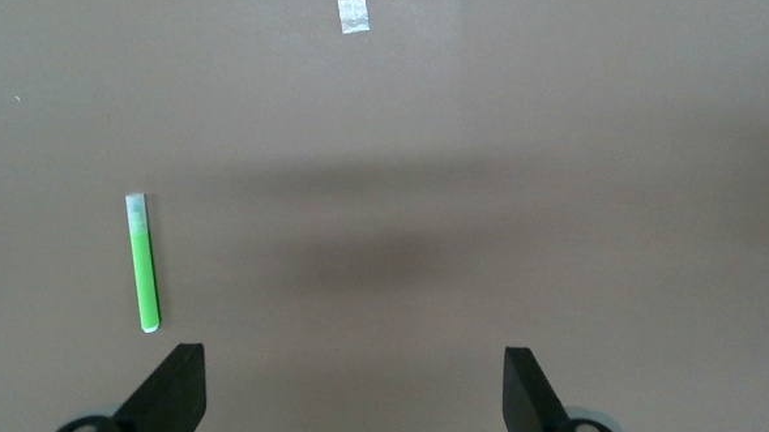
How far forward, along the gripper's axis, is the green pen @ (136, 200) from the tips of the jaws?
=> About 11.6 in.
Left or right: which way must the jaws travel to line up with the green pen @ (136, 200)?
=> Left.
